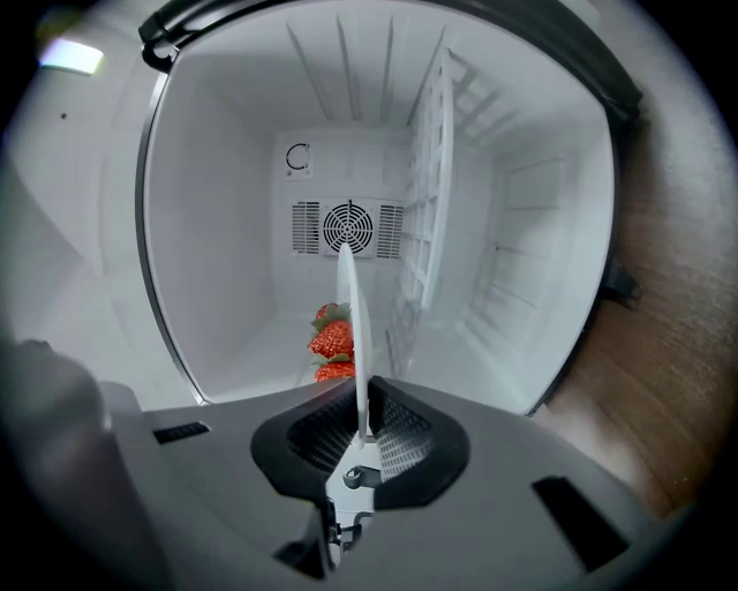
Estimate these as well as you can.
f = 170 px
1. Say the depth of the point at (389, 414). (in mm) A rough figure will do.
80 millimeters.
2. For this image, is the camera closer to the point at (445, 314) or not, when compared with the point at (345, 132)? True or false?
False
3. Depth estimate for the point at (318, 278), please. (in mm) A rough figure will do.
307 millimeters or so.
4. Roughly how far is the point at (429, 336) from the point at (445, 314) in the actual scene? (in mm) A rough figure will do.
About 62 millimeters, straight-line.
5. Work out how far the point at (429, 336) is from the camera's viewpoint. (in mm) A rough figure will do.
309 millimeters from the camera.
6. Tell me the distance from the viewpoint to the point at (375, 345). (in mm) A rough figure will do.
Looks like 277 millimeters.
